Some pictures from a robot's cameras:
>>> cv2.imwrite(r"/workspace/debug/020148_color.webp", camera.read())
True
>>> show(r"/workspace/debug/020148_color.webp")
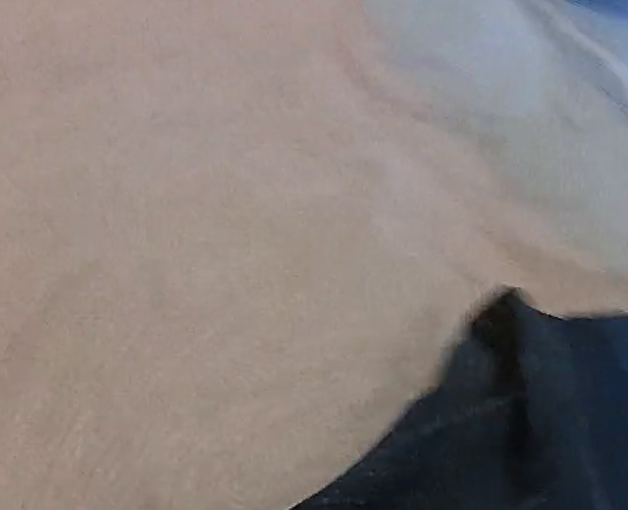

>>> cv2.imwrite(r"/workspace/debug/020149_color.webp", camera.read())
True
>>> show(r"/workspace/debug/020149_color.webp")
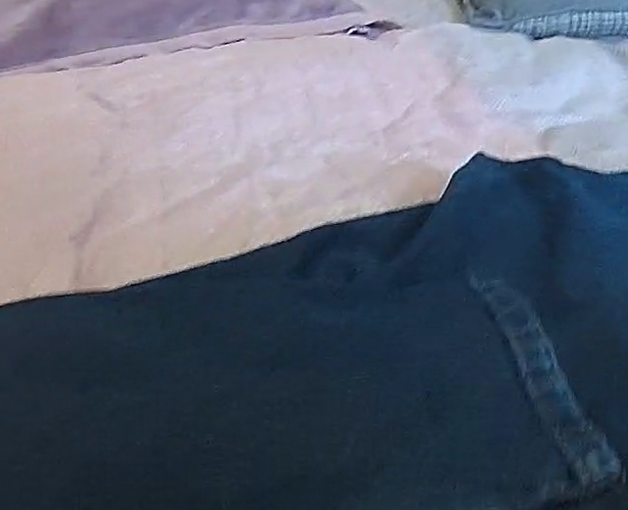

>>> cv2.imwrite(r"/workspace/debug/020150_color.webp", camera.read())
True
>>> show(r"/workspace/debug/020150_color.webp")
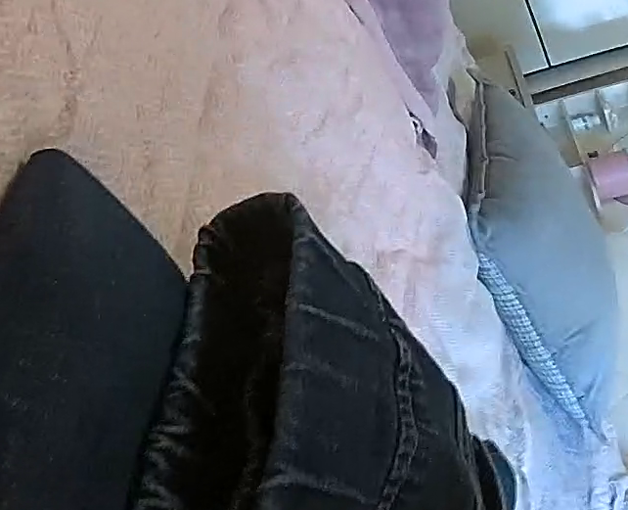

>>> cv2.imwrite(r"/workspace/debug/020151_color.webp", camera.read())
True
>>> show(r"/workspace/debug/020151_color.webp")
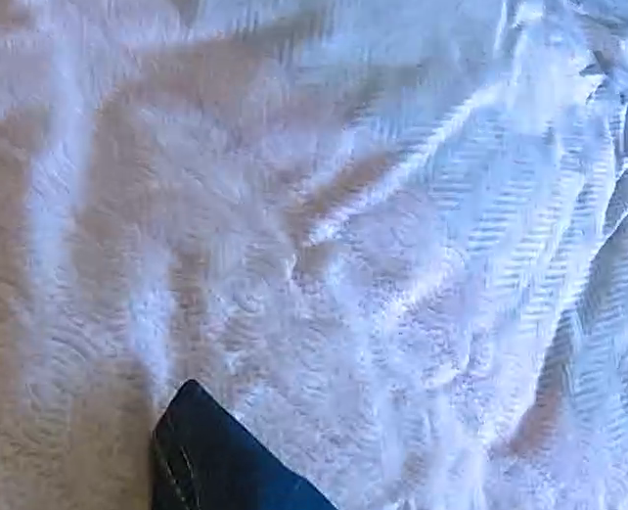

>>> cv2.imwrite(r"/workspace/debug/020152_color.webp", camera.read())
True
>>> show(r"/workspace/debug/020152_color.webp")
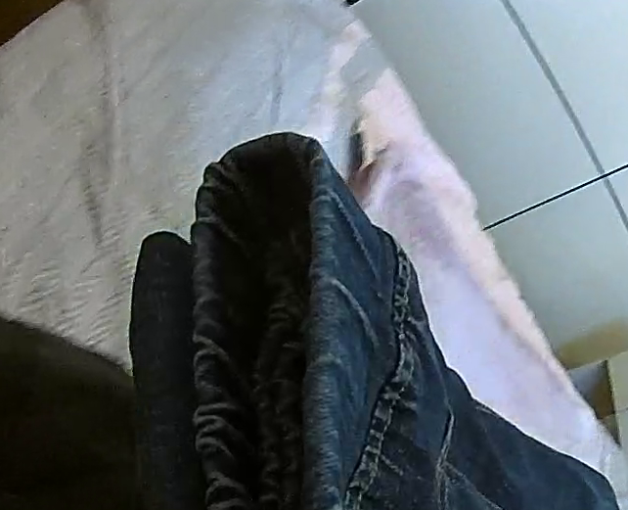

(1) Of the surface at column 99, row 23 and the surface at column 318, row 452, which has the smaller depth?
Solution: the surface at column 318, row 452
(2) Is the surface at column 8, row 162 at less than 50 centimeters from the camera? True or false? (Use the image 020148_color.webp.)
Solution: true
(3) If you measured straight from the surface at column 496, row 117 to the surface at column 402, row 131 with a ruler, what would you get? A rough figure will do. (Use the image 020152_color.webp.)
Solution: 115 centimeters
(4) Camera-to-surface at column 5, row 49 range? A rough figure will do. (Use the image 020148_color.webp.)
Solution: 26 centimeters
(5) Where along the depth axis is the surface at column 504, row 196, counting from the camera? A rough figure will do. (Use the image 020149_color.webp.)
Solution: 37 centimeters
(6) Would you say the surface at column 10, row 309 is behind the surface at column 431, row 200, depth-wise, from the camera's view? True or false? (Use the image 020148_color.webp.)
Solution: false
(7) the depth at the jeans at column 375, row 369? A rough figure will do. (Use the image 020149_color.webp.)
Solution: 27 centimeters
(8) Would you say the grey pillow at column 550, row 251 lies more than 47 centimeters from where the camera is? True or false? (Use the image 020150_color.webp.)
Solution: true
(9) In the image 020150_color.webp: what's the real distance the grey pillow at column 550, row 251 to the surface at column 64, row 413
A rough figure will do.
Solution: 81 centimeters
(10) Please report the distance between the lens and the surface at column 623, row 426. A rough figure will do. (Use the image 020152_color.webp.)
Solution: 217 centimeters
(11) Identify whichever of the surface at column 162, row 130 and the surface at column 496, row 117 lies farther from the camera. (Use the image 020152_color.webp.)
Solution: the surface at column 496, row 117
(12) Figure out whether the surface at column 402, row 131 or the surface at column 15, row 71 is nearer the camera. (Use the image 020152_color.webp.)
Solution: the surface at column 15, row 71
